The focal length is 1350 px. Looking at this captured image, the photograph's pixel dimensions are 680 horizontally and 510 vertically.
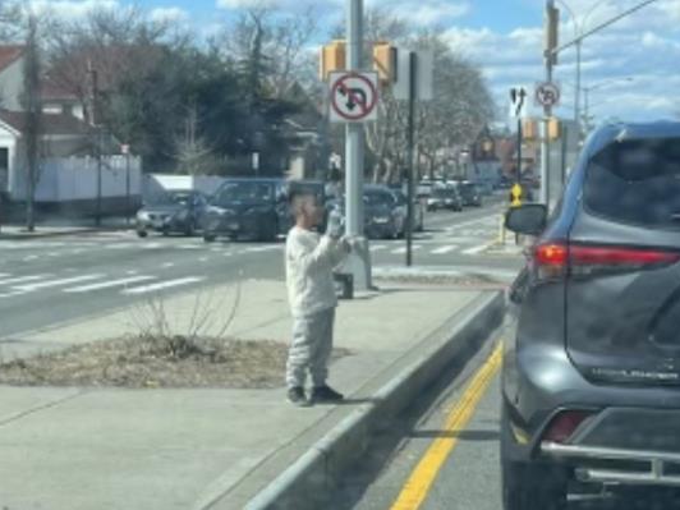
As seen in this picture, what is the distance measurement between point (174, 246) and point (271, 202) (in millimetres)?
3590

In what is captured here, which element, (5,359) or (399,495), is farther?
(5,359)

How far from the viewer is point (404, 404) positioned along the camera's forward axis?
33.8 ft

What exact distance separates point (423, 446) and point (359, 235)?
34.3 ft

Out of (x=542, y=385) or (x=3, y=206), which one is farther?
(x=3, y=206)

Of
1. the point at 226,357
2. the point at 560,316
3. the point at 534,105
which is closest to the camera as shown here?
the point at 560,316

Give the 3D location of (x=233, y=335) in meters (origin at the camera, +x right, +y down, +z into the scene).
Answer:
(-1.08, 0.81, 13.63)

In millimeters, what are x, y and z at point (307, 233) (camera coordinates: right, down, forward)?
(-223, -149, 9265)

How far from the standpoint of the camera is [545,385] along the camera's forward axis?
5.56 metres

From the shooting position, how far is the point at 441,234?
44676mm

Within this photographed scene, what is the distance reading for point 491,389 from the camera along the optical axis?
11257mm

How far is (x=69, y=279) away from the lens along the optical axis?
76.1 ft

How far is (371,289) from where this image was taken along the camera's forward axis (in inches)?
762

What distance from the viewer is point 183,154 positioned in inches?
2742

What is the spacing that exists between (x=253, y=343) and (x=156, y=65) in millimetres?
59023

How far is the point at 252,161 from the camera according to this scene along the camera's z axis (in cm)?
7554

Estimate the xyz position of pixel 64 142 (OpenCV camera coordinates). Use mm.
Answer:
(-13707, -5597, 67173)

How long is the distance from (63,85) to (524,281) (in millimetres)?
74311

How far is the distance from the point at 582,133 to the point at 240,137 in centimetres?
2787

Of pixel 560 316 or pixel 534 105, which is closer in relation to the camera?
pixel 560 316

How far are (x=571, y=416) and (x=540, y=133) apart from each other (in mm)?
29030

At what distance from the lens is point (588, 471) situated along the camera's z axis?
5592 millimetres

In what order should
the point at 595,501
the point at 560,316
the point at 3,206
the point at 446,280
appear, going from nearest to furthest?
the point at 560,316, the point at 595,501, the point at 446,280, the point at 3,206
